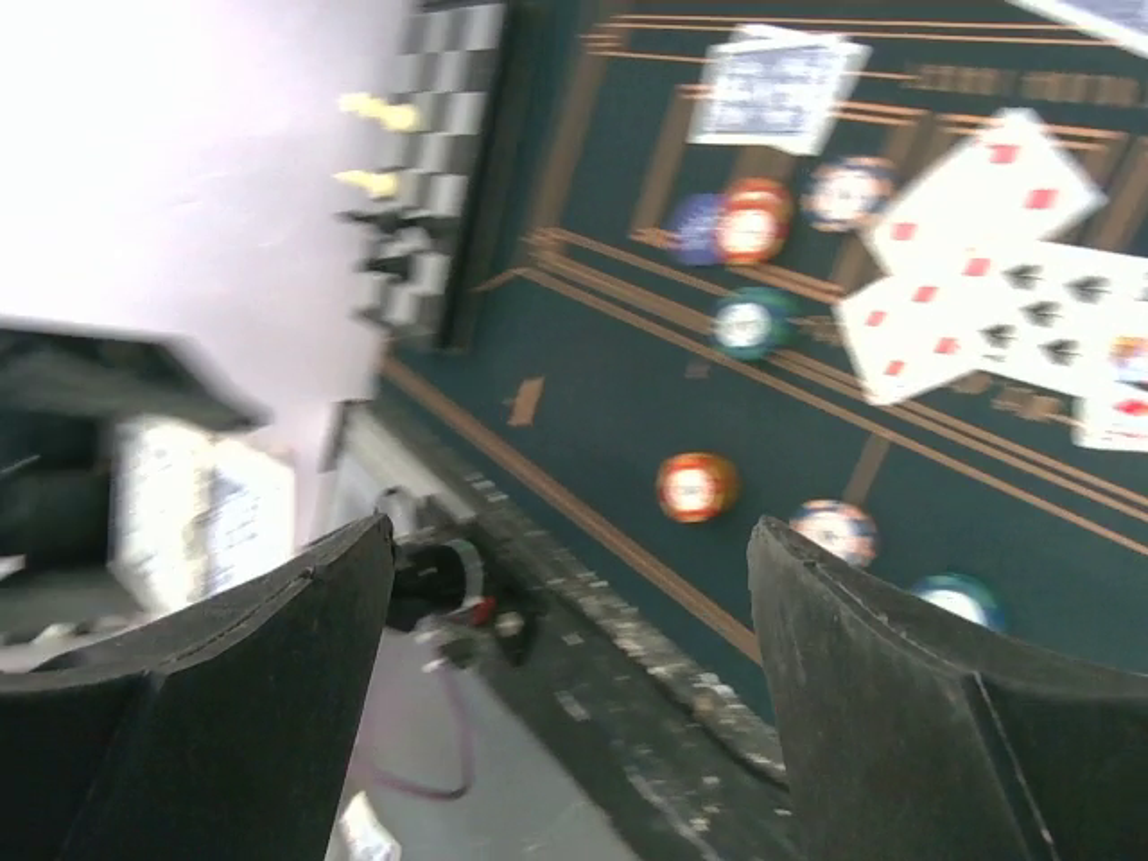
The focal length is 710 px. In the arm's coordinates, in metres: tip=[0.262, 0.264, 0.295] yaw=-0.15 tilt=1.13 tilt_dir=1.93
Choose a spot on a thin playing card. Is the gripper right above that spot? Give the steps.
Thin playing card: pixel (906, 327)
Going straight down, the gripper lands at: (984, 498)
Error right in the picture ~ -0.035 m
Error up in the picture ~ 0.091 m
Picture right, in the arm's axes = (cos(yaw), sin(yaw)) = (cos(-0.15), sin(-0.15)) = (0.989, -0.149)
Picture up, in the arm's axes = (-sin(yaw), cos(yaw)) = (0.149, 0.989)
Move = error right * picture right + error up * picture up = -0.035 * (0.989, -0.149) + 0.091 * (0.149, 0.989) = (-0.021, 0.095) m
Target = tip + move = (0.262, 0.264) + (-0.021, 0.095) = (0.241, 0.359) m
Length of the move = sqrt((-0.021)**2 + 0.095**2) = 0.097 m
Lined up (within 0.02 m)? 0.097 >= 0.02, so no
